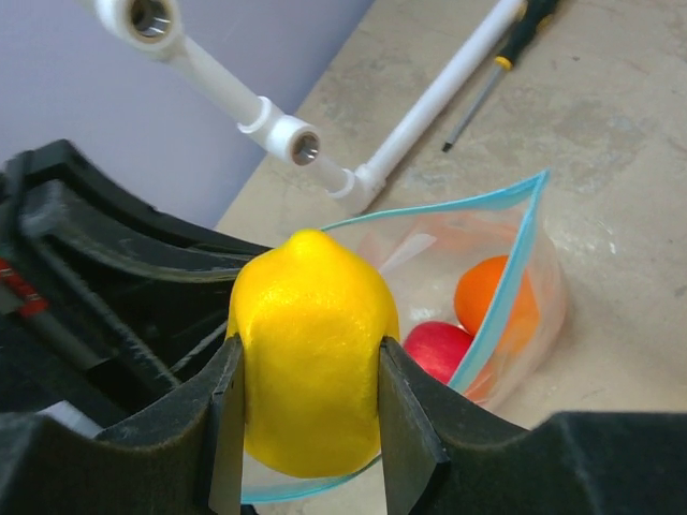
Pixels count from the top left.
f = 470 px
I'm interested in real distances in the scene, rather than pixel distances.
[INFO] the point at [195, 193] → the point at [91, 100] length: 6.7 inches
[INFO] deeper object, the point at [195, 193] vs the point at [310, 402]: The point at [195, 193]
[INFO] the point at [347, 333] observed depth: 5.2 inches
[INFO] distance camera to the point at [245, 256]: 7.2 inches
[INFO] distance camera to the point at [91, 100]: 19.1 inches
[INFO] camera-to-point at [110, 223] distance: 5.7 inches
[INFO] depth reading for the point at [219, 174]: 24.5 inches
